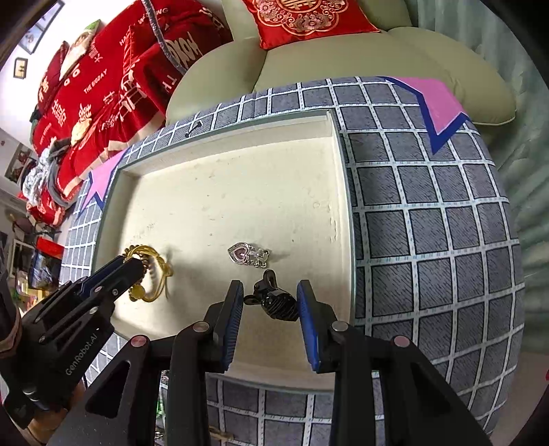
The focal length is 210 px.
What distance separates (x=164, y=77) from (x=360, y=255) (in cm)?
74.3

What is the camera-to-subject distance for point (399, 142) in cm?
15.9

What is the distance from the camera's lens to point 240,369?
0.430 feet

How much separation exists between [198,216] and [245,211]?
50 millimetres

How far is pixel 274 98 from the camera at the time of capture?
0.220m

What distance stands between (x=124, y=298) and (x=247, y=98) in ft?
0.972

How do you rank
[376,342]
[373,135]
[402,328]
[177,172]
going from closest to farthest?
[376,342]
[402,328]
[373,135]
[177,172]

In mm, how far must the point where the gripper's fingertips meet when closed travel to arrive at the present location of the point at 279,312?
16

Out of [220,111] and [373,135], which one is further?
[220,111]

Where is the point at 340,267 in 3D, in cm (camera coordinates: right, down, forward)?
(5.1, 2.4, 14.5)

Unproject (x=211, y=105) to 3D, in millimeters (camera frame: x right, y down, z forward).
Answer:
(-124, -279, 382)

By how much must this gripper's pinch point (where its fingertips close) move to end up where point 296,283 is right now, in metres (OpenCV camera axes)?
(0.019, -0.001, 0.022)

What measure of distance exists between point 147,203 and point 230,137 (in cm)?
13.4

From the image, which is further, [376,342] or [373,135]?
[373,135]

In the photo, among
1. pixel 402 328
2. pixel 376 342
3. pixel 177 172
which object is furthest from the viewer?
pixel 177 172

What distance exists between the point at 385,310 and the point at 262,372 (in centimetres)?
9.8

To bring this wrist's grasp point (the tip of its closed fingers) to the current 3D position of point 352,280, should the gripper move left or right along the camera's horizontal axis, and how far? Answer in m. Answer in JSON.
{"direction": "right", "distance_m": 0.047}

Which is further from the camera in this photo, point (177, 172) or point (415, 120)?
point (177, 172)

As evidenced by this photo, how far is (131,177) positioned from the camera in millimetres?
254

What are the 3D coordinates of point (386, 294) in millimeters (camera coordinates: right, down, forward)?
(84, 43, 130)

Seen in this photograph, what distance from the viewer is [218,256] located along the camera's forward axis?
0.176 meters

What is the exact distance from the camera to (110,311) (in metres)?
0.100

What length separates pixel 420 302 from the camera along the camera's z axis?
12.0 cm

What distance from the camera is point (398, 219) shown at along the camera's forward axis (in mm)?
143

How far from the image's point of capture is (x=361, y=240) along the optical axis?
14.8 cm

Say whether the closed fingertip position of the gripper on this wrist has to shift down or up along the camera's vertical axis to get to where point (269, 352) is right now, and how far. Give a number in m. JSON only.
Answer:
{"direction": "down", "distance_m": 0.052}
